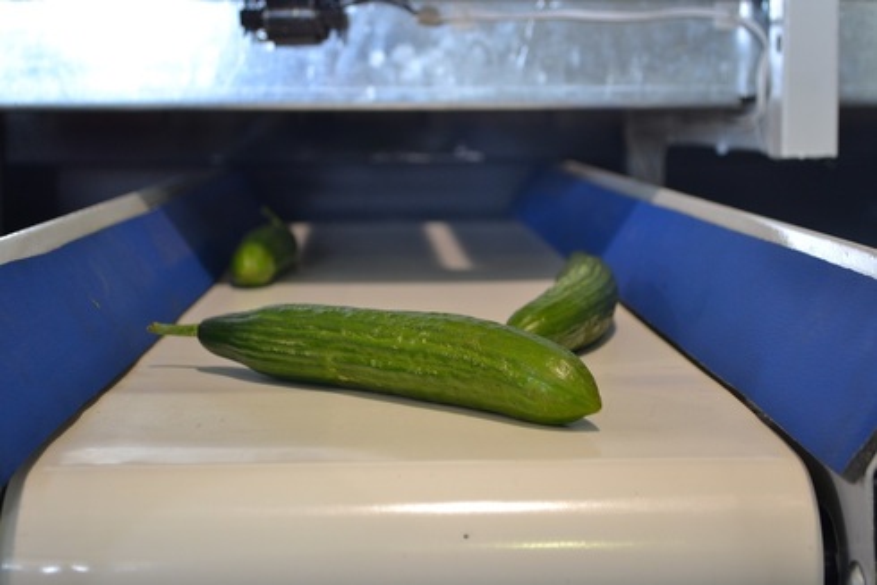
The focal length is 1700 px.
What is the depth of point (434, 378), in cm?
68.8
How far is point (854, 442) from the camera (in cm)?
61.3
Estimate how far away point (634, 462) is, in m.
0.62
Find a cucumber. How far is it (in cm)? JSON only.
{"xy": [407, 358], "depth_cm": 69.5}
